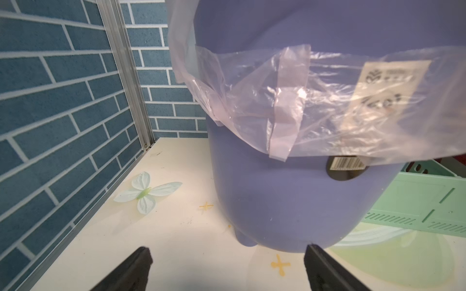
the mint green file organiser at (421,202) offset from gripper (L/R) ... 25 centimeters to the right.
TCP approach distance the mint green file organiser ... 9 centimeters.
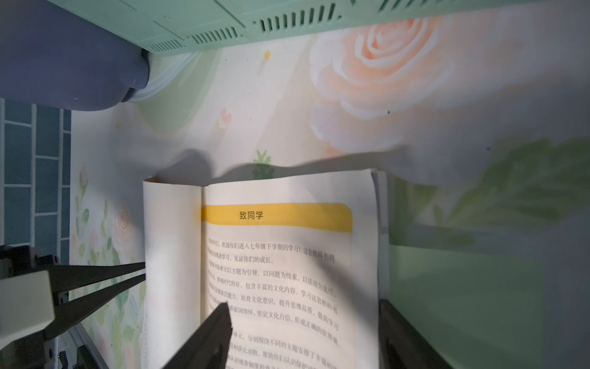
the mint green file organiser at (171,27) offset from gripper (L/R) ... 10 centimeters to the left.
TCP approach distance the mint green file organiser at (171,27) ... 14 centimeters.
